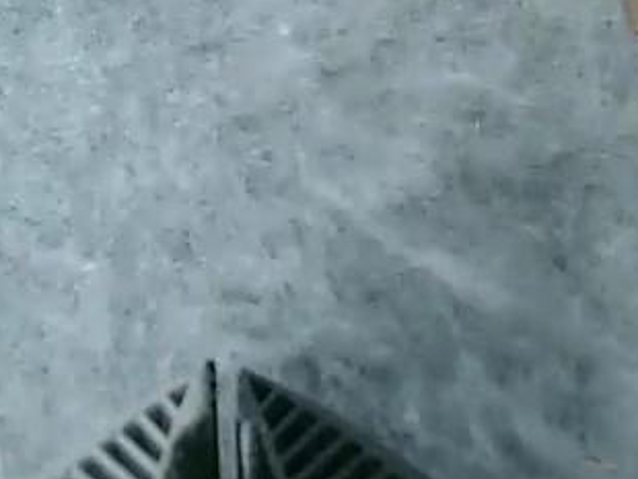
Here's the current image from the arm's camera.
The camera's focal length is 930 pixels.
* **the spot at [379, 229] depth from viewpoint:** 18.1 cm.
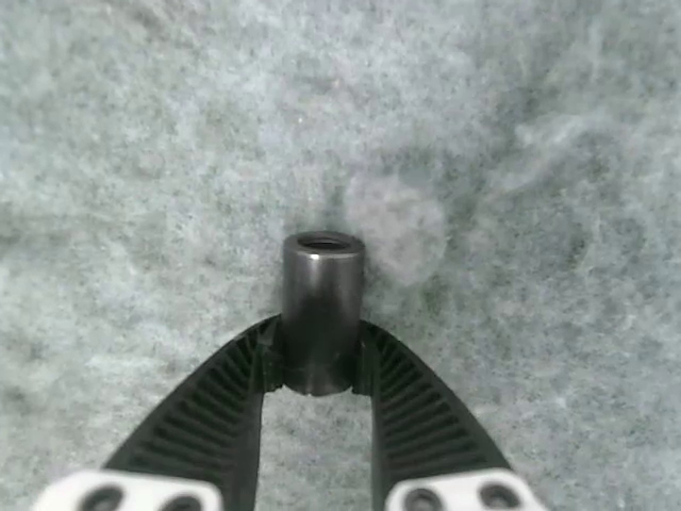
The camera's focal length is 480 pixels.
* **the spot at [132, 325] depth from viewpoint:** 12.9 cm.
